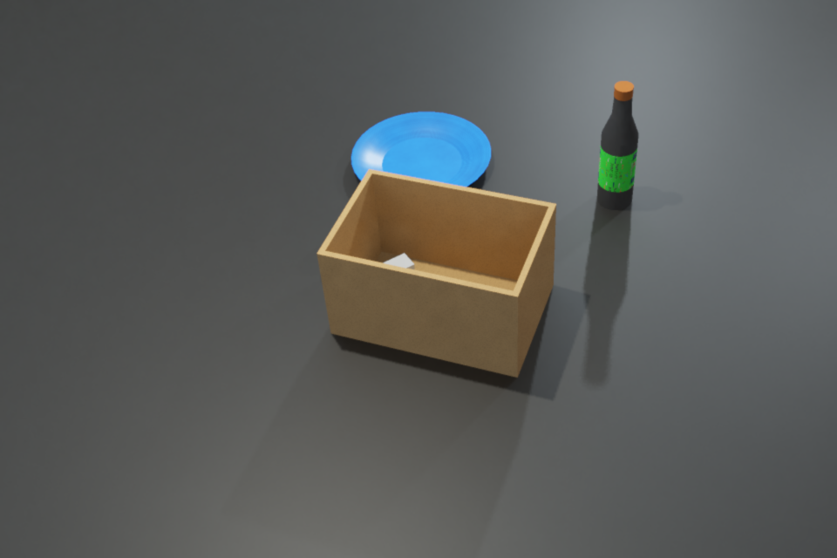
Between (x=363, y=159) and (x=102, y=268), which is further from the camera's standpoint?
(x=363, y=159)

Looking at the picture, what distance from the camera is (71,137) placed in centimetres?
208.5

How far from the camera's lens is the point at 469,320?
60.73 inches

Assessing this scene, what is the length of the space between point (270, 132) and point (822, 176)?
3.280ft

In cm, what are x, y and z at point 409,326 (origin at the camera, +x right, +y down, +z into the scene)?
(-1.4, 7.0, 160.0)

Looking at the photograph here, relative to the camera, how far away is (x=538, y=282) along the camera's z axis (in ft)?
5.238

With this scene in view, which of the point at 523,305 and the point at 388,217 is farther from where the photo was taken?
the point at 388,217

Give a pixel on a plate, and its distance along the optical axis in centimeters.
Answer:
(424,148), 198.6 centimeters

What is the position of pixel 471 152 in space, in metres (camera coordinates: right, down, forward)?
(0.095, -0.229, 1.960)

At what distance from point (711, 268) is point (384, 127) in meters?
0.655

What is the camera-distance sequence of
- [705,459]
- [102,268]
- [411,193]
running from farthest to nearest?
[102,268]
[411,193]
[705,459]

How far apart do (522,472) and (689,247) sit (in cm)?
52.3

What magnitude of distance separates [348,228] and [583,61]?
2.529 feet

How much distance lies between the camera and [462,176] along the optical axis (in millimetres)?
1913

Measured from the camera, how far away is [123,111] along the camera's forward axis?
7.009 feet

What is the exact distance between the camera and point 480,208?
1652mm

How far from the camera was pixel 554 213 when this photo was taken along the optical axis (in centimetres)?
160.8

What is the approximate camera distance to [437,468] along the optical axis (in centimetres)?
148.7
